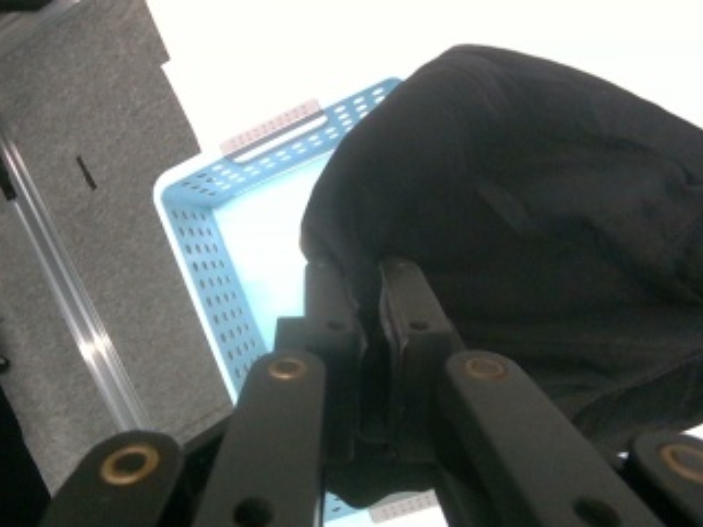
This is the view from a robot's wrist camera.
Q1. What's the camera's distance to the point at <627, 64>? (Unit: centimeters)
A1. 39.3 cm

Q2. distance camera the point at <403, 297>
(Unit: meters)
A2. 0.095 m

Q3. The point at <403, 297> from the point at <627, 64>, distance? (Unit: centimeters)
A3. 39.7 cm

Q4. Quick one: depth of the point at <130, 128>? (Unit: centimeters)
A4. 114.1 cm

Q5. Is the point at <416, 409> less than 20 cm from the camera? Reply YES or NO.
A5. YES

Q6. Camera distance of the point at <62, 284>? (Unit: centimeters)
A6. 116.6 cm

